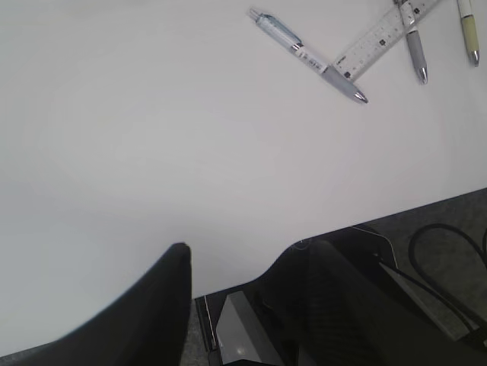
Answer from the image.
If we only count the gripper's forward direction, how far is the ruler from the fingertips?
31.9cm
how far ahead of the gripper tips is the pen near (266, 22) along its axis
29.6cm
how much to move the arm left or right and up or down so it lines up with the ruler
right by 14.7cm, then up by 6.8cm
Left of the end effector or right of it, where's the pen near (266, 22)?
right
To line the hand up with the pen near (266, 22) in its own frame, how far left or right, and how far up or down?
right by 1.8cm, then up by 7.6cm
